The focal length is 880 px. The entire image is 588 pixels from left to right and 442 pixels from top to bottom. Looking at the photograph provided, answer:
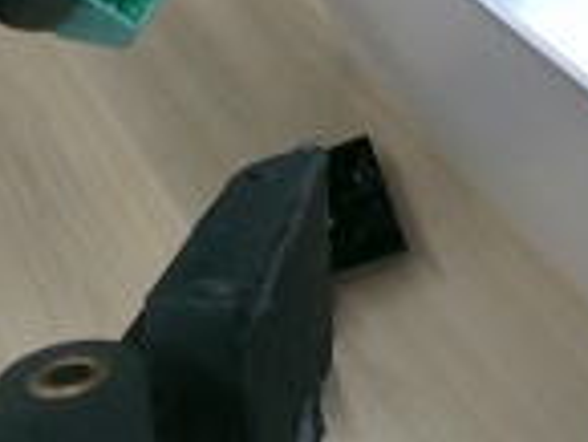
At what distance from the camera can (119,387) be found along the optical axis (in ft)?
0.235

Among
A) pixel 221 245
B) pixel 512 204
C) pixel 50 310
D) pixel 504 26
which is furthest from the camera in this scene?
pixel 50 310

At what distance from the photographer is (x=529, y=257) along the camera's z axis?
0.296m

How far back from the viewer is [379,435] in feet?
0.941

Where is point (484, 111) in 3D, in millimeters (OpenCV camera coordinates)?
(50, -28, 223)

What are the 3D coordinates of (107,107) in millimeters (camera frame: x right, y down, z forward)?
(-74, -47, 380)

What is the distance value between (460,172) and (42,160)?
0.557ft

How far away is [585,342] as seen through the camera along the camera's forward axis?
27.8 centimetres

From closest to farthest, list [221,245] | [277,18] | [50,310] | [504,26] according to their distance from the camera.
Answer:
[221,245]
[504,26]
[50,310]
[277,18]

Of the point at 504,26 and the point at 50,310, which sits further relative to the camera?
the point at 50,310

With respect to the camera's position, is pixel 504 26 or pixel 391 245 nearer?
pixel 504 26

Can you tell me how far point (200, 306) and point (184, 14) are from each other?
1.099 ft

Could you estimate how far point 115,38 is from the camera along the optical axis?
0.230 m

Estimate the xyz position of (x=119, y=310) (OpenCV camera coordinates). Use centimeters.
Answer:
(-6.0, 3.1, 33.5)

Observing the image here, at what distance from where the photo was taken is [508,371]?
0.926 feet

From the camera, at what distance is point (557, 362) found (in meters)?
0.278

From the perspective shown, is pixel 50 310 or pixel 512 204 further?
pixel 50 310

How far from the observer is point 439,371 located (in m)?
0.289

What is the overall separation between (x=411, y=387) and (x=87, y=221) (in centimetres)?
14.4

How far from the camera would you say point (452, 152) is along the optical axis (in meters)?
0.302

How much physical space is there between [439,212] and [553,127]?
0.132m

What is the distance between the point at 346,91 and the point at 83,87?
11.5 centimetres

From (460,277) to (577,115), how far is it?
0.143 metres
